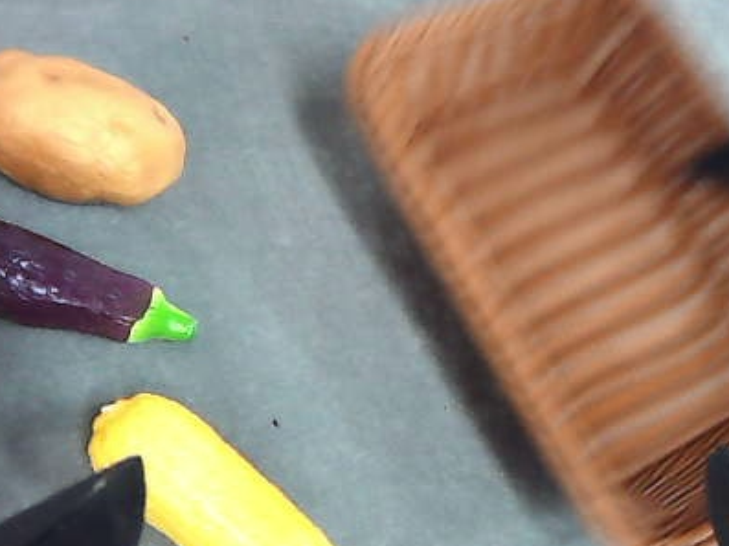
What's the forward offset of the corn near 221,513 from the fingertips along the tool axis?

0.16 m

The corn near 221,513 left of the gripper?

yep

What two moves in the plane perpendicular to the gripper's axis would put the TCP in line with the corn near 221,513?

left: 0.08 m; down: 0.11 m

